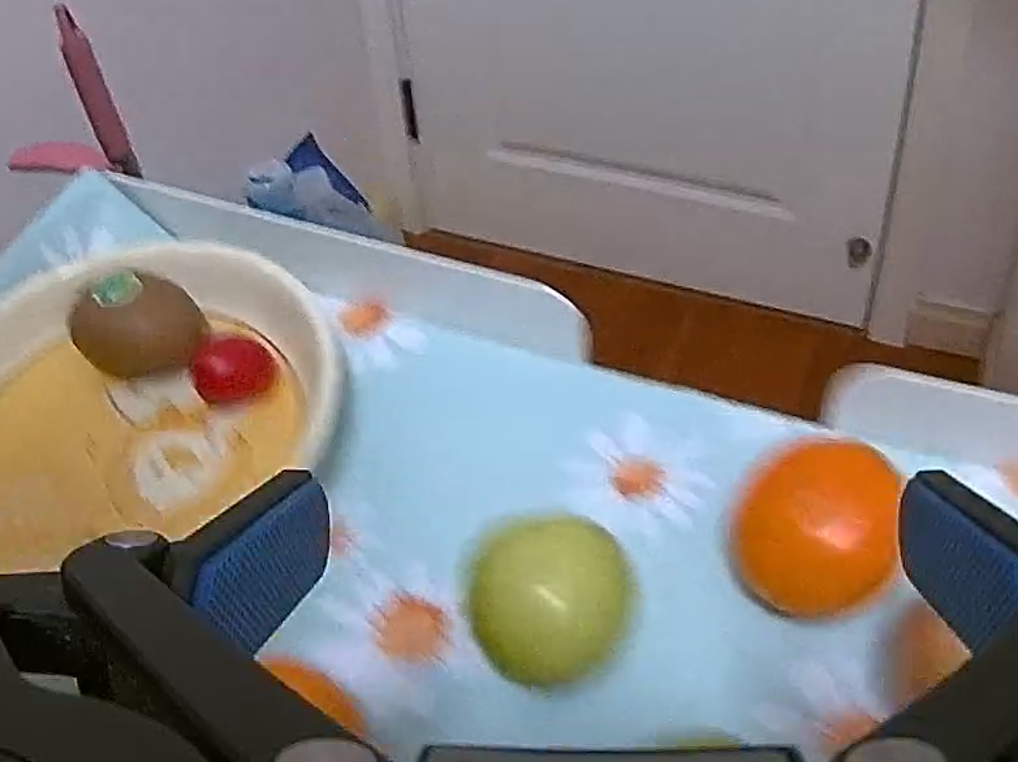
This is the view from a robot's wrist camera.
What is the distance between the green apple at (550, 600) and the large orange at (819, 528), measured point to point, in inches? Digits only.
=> 3.4
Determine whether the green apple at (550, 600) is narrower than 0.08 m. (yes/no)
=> Yes.
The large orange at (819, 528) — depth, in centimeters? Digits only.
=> 29.3
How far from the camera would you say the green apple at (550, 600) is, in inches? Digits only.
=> 10.7
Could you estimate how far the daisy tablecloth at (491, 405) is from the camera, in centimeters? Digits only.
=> 38.9
